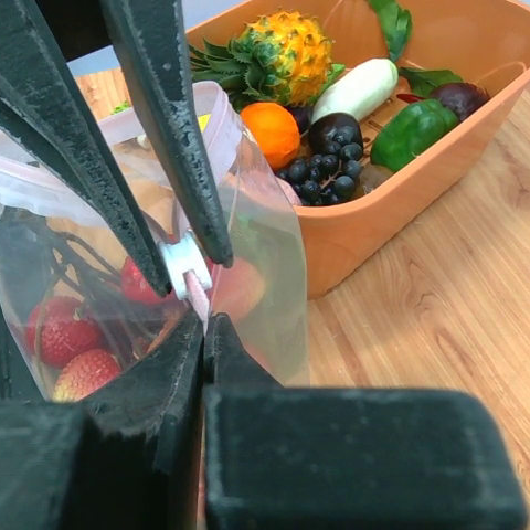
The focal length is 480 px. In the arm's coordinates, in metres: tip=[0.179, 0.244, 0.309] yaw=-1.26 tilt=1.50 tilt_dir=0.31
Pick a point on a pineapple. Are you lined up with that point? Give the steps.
Pineapple: pixel (271, 66)
Where the gripper would land if lowered vertically: (207, 319)
Gap right in the picture: about 0.044 m
Gap up in the picture: about 0.349 m
Picture right, in the arm's axes = (cos(yaw), sin(yaw)) = (cos(-1.26), sin(-1.26)) = (0.306, -0.952)
Picture up, in the arm's axes = (-sin(yaw), cos(yaw)) = (0.952, 0.306)
Move = gap right * picture right + gap up * picture up = 0.044 * (0.306, -0.952) + 0.349 * (0.952, 0.306) = (0.346, 0.065) m
Target = tip + move = (0.179, 0.244) + (0.346, 0.065) = (0.525, 0.309) m
Length of the move = sqrt(0.346^2 + 0.065^2) = 0.352 m
Lined up (within 0.02 m)? 0.352 >= 0.02, so no
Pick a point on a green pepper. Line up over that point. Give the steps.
Green pepper: pixel (424, 122)
Where the gripper would land if lowered vertically: (207, 319)
Gap right in the picture: about 0.200 m
Gap up in the picture: about 0.323 m
Picture right, in the arm's axes = (cos(yaw), sin(yaw)) = (cos(-1.26), sin(-1.26)) = (0.306, -0.952)
Picture up, in the arm's axes = (-sin(yaw), cos(yaw)) = (0.952, 0.306)
Move = gap right * picture right + gap up * picture up = 0.200 * (0.306, -0.952) + 0.323 * (0.952, 0.306) = (0.369, -0.092) m
Target = tip + move = (0.179, 0.244) + (0.369, -0.092) = (0.548, 0.152) m
Length of the move = sqrt(0.369^2 + (-0.092)^2) = 0.380 m
Lined up to begin with (within 0.02 m)? 0.380 >= 0.02, so no
